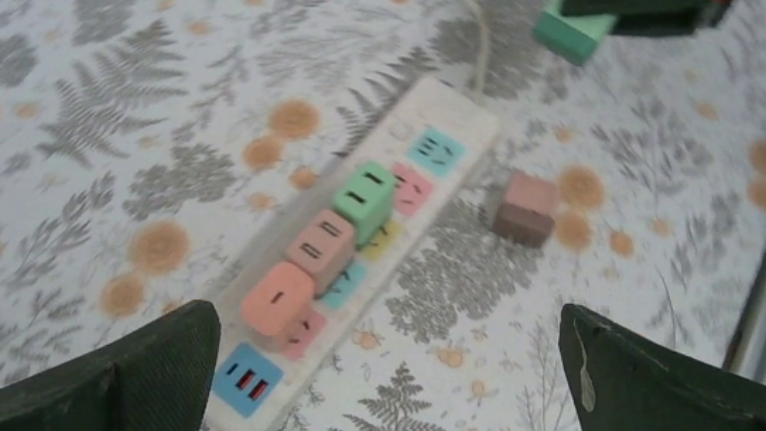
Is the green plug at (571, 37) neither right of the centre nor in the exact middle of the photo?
no
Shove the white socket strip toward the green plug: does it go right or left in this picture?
right
